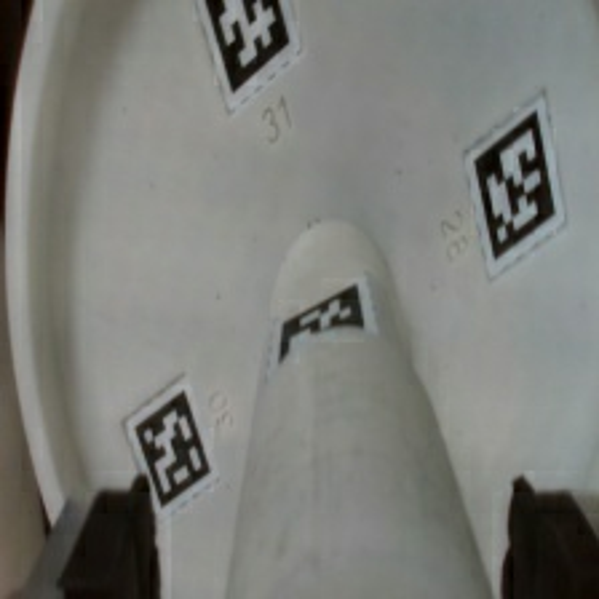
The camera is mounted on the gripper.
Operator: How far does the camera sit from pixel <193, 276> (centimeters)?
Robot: 14.2 centimeters
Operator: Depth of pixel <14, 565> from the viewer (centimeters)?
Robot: 14.6 centimeters
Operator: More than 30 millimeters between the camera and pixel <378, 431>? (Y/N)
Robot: Y
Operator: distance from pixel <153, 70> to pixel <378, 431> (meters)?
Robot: 0.102 meters
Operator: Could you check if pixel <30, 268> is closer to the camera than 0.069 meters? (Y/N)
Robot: N
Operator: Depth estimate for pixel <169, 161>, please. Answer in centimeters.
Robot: 13.6 centimeters
